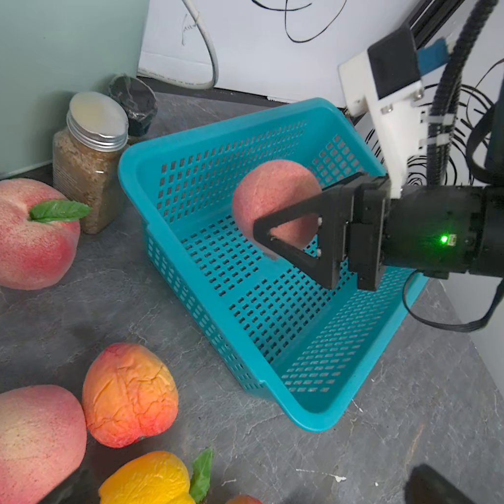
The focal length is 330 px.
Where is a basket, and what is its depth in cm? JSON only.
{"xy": [300, 339], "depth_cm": 40.2}
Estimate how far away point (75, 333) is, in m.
0.29
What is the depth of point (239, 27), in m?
0.50
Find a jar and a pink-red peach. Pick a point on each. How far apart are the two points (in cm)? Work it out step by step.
Jar: at (90, 142), depth: about 24.3 cm
Pink-red peach: at (22, 252), depth: about 23.1 cm
Difference in the image plane: about 8.8 cm
Depth difference = 24.3 - 23.1 = 1.2 cm
Straight-line distance = sqrt(difference in the image plane^2 + depth difference^2) = sqrt(8.8^2 + 1.2^2) = 8.9 cm
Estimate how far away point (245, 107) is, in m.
0.54
